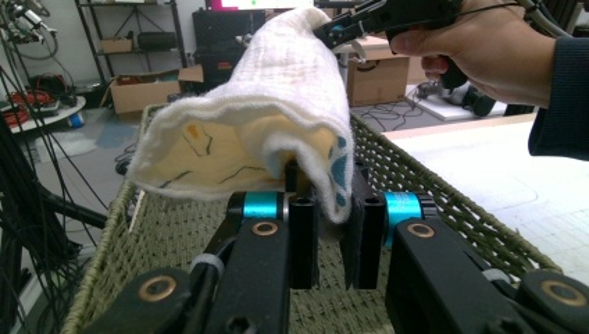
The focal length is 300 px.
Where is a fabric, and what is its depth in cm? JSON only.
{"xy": [559, 135], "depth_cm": 24.3}
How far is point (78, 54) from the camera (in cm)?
260.9
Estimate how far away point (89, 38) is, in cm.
253.3
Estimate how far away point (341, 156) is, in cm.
9.5
